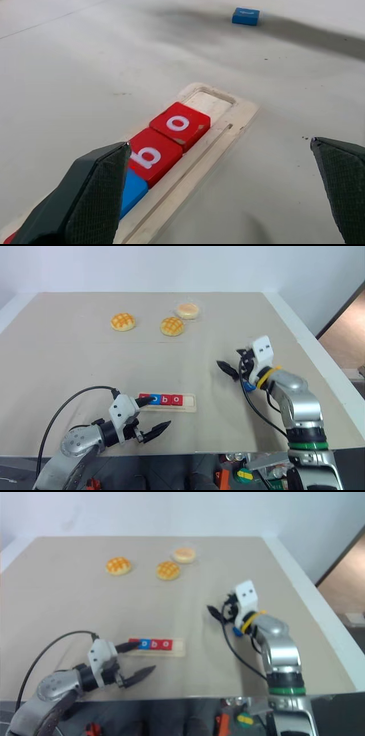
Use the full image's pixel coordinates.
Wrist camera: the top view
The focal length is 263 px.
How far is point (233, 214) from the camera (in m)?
0.14
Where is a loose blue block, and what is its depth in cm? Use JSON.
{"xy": [245, 16], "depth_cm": 32.0}
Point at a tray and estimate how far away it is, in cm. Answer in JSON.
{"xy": [205, 148], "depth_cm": 17.4}
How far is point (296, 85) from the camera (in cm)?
23.2
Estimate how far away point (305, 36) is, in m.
0.31
